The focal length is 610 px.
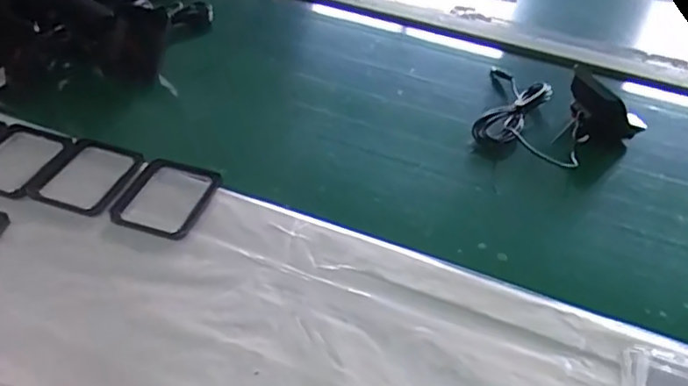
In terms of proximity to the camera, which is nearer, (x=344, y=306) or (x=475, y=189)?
(x=344, y=306)

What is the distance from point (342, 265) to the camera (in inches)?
19.17

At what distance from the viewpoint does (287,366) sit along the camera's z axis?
1.348 feet

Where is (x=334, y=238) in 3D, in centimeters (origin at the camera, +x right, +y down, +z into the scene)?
(-0.8, 3.7, 50.5)

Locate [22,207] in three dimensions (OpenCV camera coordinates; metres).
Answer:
(-0.262, 0.012, 0.501)

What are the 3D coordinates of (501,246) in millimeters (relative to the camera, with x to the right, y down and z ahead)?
(136, 46, 530)

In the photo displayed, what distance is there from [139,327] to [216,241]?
0.095 m

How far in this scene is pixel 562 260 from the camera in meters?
0.518

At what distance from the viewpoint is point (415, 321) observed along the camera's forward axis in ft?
1.477

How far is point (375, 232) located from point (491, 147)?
0.199 metres

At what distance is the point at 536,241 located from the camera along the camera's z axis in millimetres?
535

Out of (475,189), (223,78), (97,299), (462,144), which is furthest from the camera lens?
(223,78)

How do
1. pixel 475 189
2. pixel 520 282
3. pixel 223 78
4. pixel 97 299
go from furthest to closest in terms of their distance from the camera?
pixel 223 78, pixel 475 189, pixel 520 282, pixel 97 299

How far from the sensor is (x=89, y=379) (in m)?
0.393

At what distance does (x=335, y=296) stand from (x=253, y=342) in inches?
2.92

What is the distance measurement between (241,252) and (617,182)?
1.241 feet

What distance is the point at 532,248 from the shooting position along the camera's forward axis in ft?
1.735

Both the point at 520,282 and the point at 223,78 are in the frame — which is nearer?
the point at 520,282

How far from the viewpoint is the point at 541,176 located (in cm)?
62.2

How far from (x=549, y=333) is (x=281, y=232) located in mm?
222

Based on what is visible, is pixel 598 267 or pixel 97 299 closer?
pixel 97 299

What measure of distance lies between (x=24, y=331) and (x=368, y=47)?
1.816ft

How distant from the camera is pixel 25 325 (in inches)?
16.61
